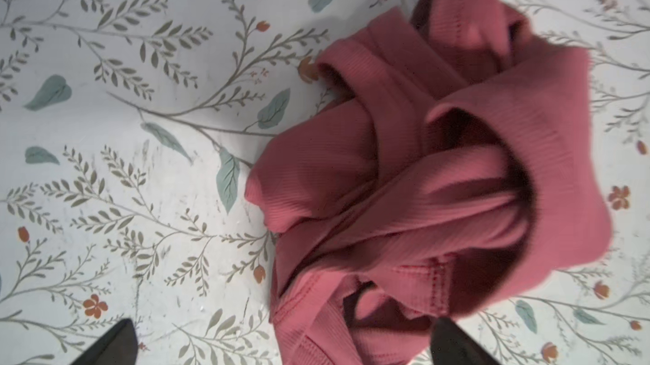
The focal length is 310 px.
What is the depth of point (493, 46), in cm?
14.1
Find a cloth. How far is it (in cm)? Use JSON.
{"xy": [429, 197], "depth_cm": 11.8}
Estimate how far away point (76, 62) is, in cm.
20.5
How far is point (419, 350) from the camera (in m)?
0.177
